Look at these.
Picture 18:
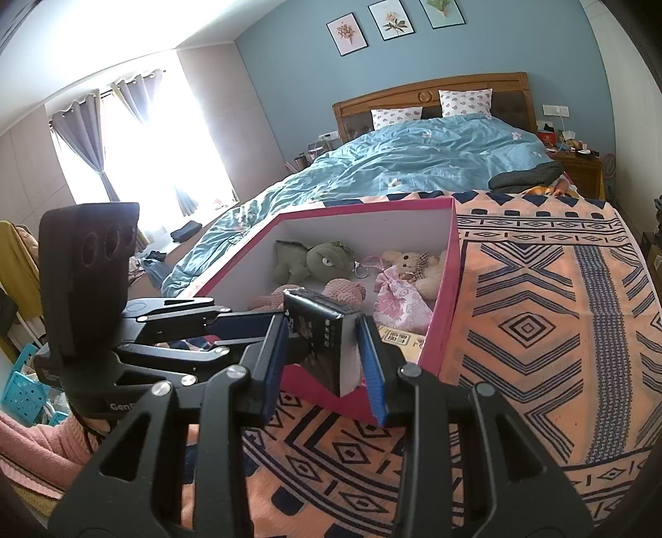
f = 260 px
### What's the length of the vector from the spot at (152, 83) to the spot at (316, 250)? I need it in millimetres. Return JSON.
{"result_mm": 2709}

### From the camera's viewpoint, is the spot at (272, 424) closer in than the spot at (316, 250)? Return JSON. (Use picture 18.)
{"result": true}

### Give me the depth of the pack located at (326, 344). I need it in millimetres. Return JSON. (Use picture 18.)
{"result_mm": 120}

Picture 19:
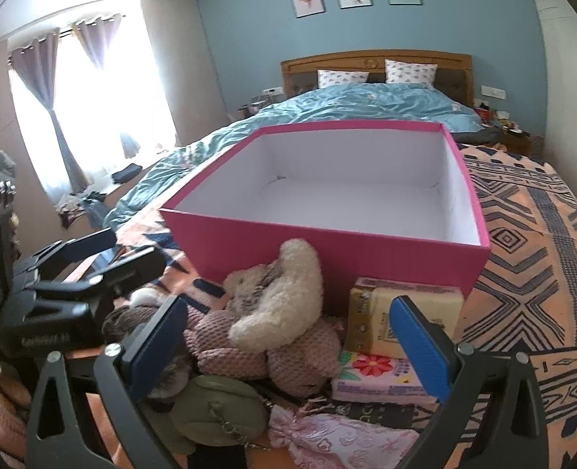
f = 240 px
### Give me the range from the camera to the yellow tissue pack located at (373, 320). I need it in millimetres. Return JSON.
{"result_mm": 145}

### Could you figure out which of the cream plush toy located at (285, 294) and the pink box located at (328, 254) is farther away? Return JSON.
{"result": "pink box"}

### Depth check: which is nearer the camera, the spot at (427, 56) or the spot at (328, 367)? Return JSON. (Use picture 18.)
{"result": "spot at (328, 367)"}

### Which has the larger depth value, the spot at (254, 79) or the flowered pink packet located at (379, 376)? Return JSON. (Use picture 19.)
{"result": "spot at (254, 79)"}

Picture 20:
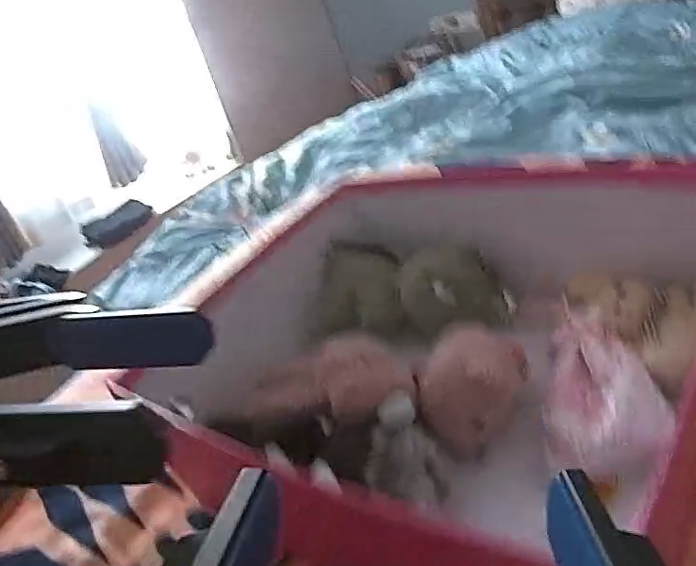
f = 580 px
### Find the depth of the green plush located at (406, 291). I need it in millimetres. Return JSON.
{"result_mm": 379}

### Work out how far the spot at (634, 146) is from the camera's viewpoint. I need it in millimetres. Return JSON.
{"result_mm": 708}

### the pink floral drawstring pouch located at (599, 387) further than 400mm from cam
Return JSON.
{"result": false}

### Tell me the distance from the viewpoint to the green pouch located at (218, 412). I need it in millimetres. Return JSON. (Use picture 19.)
{"result_mm": 114}

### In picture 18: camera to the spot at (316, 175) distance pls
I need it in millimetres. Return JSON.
{"result_mm": 1420}

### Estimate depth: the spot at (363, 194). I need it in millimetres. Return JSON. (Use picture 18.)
{"result_mm": 823}

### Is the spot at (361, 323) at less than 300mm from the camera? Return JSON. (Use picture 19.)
{"result": true}

